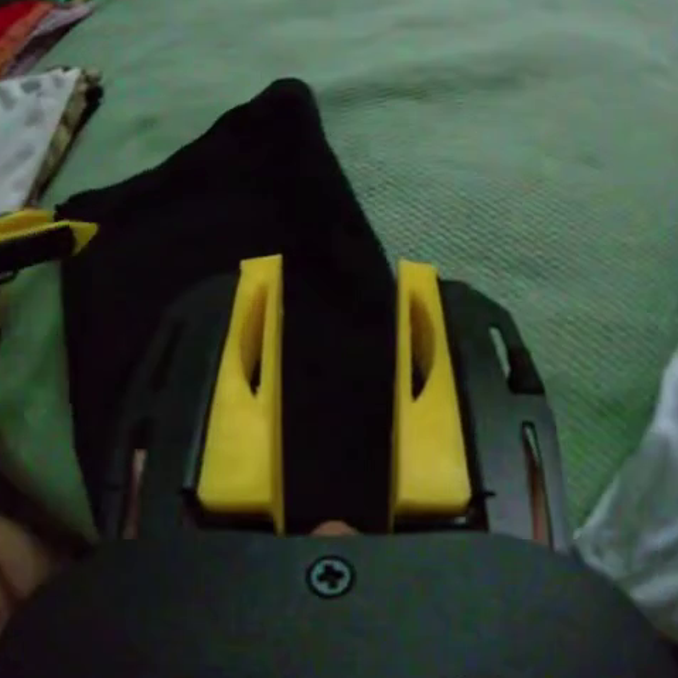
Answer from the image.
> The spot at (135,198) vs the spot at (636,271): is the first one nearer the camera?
No
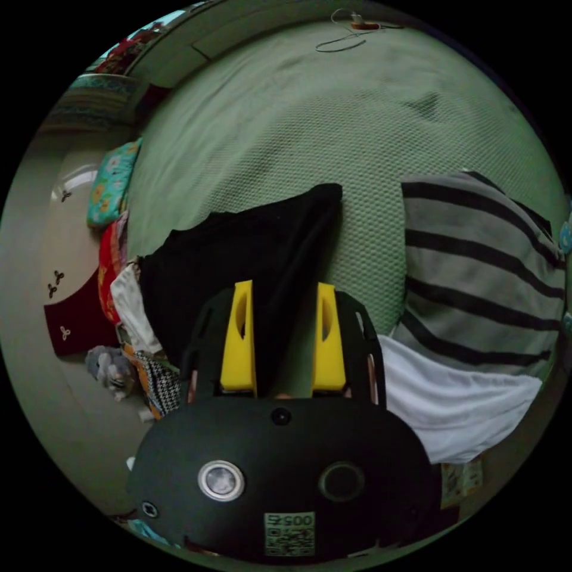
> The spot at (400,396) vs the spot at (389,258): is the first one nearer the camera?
Yes
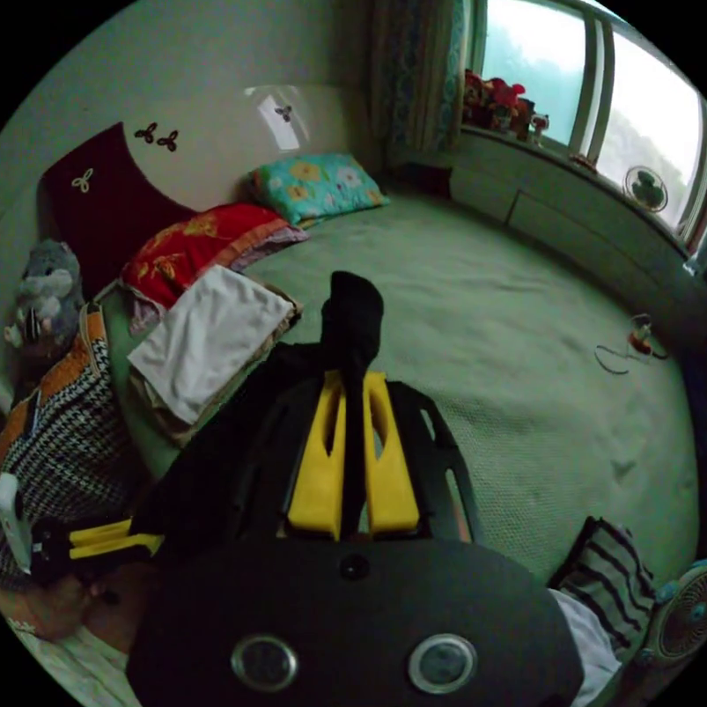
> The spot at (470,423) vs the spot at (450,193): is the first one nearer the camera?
Yes
